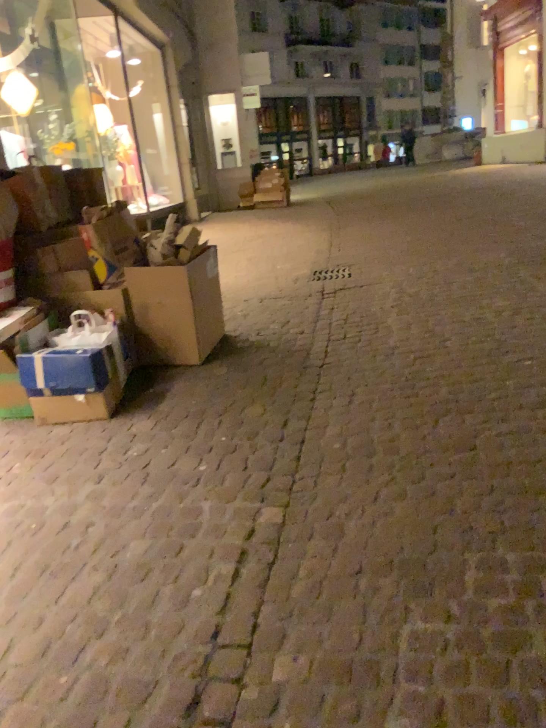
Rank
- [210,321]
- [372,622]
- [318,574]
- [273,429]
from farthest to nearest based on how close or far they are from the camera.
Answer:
[210,321], [273,429], [318,574], [372,622]

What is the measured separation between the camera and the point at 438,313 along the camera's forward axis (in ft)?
12.8

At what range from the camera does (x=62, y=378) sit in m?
3.04

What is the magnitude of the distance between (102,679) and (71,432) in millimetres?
1579

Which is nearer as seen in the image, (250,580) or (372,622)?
(372,622)

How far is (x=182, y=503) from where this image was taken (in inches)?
92.1

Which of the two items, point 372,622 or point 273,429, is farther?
point 273,429

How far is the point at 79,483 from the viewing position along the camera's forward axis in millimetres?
2547

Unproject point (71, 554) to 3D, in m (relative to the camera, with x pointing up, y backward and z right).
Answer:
(-0.70, -2.12, -0.71)

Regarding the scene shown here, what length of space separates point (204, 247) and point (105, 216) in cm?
64

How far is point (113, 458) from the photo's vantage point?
2.72 m

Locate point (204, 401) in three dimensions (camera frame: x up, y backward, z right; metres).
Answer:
(-0.24, -3.17, -0.35)

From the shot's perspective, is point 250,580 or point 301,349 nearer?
point 250,580

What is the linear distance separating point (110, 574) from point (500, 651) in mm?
1219

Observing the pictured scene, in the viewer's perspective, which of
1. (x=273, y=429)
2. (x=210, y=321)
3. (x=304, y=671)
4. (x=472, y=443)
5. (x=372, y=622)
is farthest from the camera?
(x=210, y=321)

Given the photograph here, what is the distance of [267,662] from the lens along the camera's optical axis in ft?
5.27

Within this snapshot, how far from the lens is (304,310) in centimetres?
446

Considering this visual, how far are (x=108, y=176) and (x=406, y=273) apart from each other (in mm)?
2448

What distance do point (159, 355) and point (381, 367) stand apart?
1.36 metres

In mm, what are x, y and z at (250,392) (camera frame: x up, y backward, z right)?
(-195, -3211, -115)

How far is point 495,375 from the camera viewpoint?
2910 millimetres

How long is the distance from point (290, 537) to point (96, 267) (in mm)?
2094

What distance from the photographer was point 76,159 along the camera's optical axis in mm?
4000
